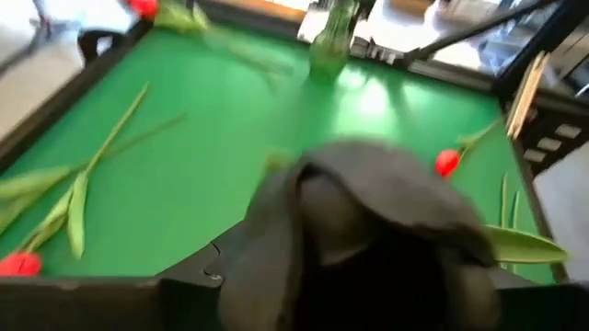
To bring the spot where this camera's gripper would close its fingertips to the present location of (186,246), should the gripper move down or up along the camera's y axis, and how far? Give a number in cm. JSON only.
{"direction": "down", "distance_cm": 7.1}

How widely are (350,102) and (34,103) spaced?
1.67 m

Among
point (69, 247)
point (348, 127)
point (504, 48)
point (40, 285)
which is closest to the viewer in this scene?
point (40, 285)

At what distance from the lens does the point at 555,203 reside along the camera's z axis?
5.566 feet

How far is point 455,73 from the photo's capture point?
63.5 centimetres

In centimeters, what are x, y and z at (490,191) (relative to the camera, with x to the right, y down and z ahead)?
(30.5, 3.7, 46.8)

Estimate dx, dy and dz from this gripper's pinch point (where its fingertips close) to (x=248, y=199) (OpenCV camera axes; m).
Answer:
(-0.074, 0.021, 0.281)

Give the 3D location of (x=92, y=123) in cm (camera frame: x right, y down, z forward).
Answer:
(-29.2, -6.4, 42.1)

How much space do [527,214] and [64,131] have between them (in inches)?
26.98

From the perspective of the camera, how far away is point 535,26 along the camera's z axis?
542mm

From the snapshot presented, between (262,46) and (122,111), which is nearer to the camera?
(122,111)

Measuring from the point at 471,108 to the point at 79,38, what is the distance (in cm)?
72.4

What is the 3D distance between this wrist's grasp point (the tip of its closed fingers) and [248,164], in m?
0.33

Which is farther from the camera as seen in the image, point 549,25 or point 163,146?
point 549,25

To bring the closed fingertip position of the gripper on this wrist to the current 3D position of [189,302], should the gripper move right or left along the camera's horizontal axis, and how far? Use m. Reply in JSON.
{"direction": "left", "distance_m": 0.027}

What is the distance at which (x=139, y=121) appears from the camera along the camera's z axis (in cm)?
43.6

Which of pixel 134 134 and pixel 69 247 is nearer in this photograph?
pixel 69 247

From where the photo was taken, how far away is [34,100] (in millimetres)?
1460

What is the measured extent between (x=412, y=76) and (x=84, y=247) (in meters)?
0.63

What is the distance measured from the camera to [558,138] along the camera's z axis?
663 mm

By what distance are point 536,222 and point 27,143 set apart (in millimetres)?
719

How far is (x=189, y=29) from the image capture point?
576 millimetres

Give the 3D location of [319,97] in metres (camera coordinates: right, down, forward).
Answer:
(0.040, -0.128, 0.536)

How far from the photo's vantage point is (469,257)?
6.5cm

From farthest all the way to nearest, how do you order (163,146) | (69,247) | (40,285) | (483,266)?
(163,146) → (69,247) → (483,266) → (40,285)

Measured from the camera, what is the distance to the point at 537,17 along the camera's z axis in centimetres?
55.2

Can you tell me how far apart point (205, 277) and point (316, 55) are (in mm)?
535
